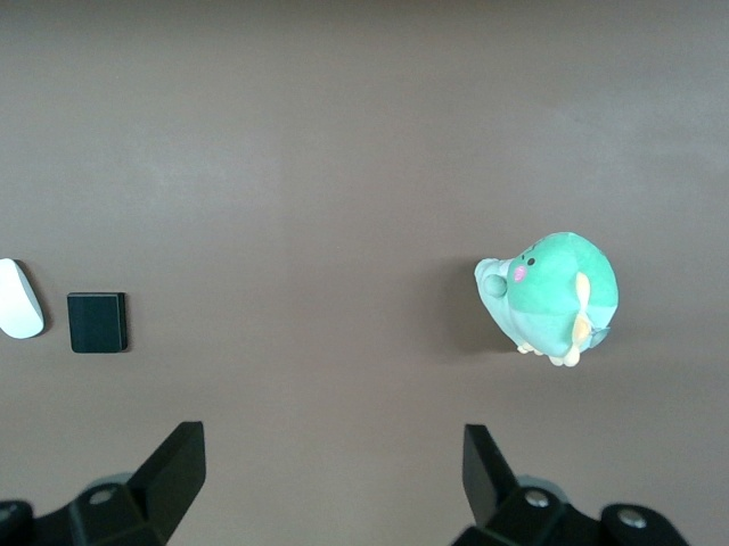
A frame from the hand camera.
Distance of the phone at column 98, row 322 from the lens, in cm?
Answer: By my estimate, the phone at column 98, row 322 is 60.5 centimeters from the camera.
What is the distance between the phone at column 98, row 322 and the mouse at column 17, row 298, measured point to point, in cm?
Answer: Measured point to point, the phone at column 98, row 322 and the mouse at column 17, row 298 are 11.8 centimeters apart.
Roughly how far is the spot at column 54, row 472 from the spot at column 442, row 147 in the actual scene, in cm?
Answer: A straight line from the spot at column 54, row 472 to the spot at column 442, row 147 would be 73.0 centimeters long.
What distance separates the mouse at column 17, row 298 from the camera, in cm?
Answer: In this image, the depth of the mouse at column 17, row 298 is roughly 60.5 centimeters.
